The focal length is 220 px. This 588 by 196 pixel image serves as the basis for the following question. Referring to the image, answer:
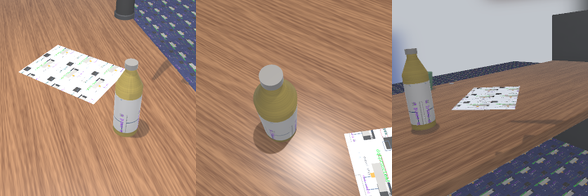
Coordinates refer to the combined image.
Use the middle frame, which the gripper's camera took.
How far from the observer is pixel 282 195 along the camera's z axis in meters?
0.409

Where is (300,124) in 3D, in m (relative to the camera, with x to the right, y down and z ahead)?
(0.013, 0.055, 0.466)

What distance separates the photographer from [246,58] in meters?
0.536

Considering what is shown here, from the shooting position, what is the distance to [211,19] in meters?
0.591

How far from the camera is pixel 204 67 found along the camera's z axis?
526mm

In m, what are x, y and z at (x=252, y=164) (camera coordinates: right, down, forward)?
(-0.082, 0.130, 0.432)

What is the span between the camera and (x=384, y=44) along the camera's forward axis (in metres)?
0.547

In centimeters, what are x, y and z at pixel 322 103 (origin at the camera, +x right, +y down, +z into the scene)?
(5.9, 1.2, 48.5)

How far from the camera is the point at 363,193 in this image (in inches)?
16.22

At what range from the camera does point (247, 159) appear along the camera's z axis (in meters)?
0.435

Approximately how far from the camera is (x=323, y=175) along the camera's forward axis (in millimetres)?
425

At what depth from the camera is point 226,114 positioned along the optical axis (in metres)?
0.475
